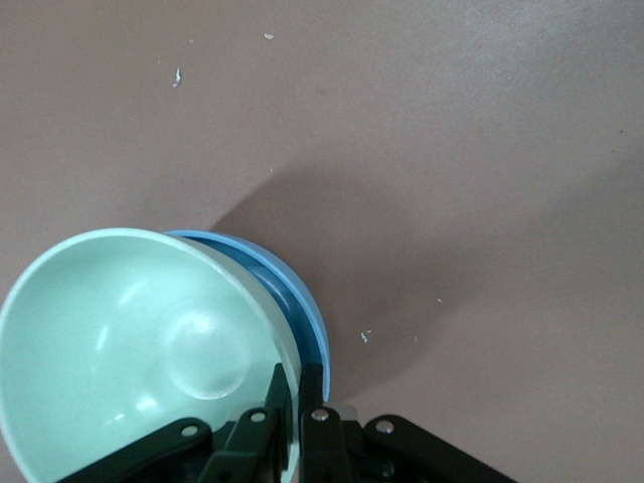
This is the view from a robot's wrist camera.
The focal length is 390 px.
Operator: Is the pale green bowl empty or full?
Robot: Empty
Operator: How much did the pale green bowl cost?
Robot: I can't tell the bowl's price from the photo.
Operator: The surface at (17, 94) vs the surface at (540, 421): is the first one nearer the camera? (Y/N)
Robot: N
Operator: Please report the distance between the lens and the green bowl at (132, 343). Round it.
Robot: Roughly 18 centimetres from the viewpoint.
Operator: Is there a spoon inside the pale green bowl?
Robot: No, there is no spoon in the pale green bowl.
